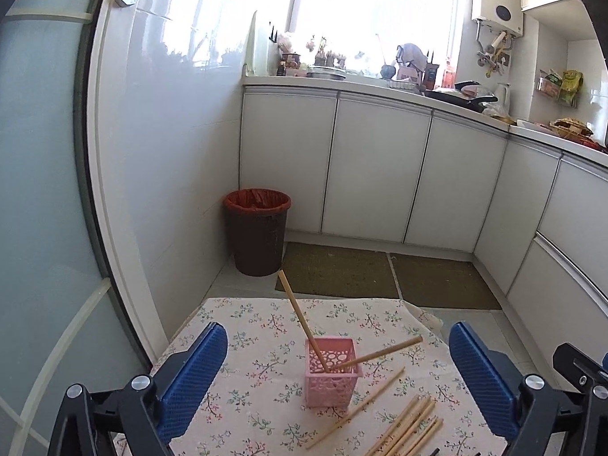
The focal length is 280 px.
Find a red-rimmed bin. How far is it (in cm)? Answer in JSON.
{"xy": [256, 214], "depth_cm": 93.6}
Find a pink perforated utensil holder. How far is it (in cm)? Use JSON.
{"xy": [326, 389], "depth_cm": 36.0}
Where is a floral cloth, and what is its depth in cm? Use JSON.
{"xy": [242, 451], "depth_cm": 29.7}
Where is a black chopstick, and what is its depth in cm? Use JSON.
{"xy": [477, 455], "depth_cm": 30.9}
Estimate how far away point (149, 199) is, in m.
0.529
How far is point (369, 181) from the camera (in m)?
1.174
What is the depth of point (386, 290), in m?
1.125
